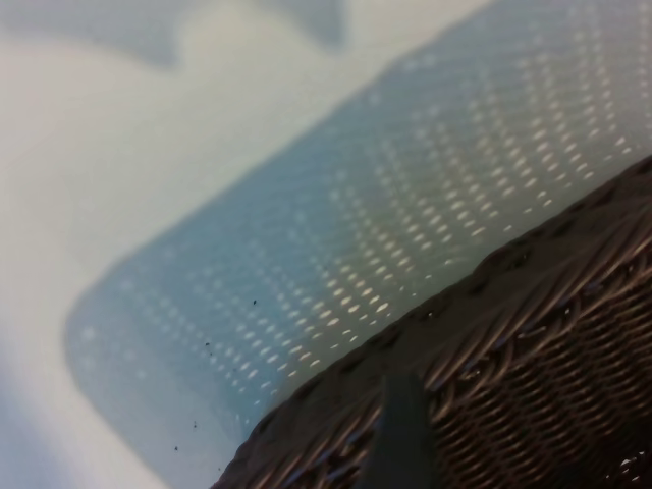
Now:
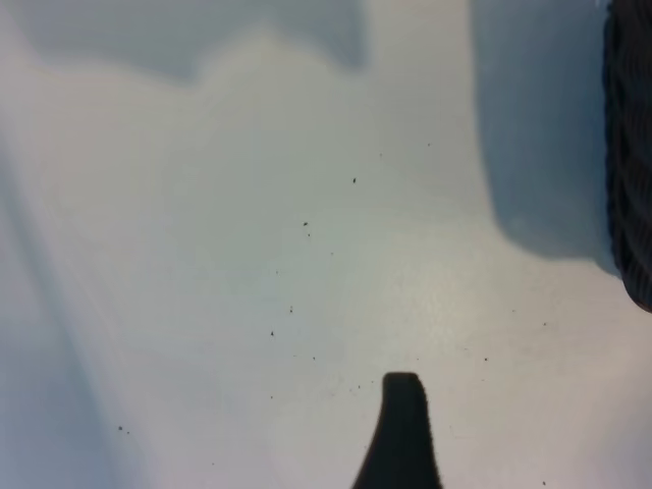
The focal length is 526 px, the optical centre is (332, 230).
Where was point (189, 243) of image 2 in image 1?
[87, 372]
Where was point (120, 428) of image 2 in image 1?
out of view
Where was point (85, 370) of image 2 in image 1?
out of view
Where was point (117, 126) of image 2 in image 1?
[8, 264]
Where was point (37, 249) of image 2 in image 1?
out of view
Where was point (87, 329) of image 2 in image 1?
out of view
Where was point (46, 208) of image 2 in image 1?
out of view
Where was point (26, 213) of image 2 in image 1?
out of view
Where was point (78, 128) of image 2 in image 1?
out of view
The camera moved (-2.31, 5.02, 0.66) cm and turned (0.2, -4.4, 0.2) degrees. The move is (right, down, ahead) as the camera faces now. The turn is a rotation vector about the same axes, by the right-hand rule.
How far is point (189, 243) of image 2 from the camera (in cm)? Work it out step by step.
Match in image 1: (87, 372)
Lens distortion: small
Corrected for the turn = (87, 372) rotated by (-0.2, 4.4, -0.2) degrees = (135, 370)
Disparity in y = 370 - 243 = 127 px
Pixels from centre = 370 - 230 = 140 px
Depth = (focal length * move down - pixels from centre * move ahead) / disparity = (526 * 5.02 - 140 * 0.66) / 127 = (2640.52 - 92.4) / 127 = 2548.12 / 127 = 20.1 cm
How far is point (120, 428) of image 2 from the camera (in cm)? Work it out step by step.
Match in image 1: out of view, so can't triangulate
Depth ~ 21.9 cm
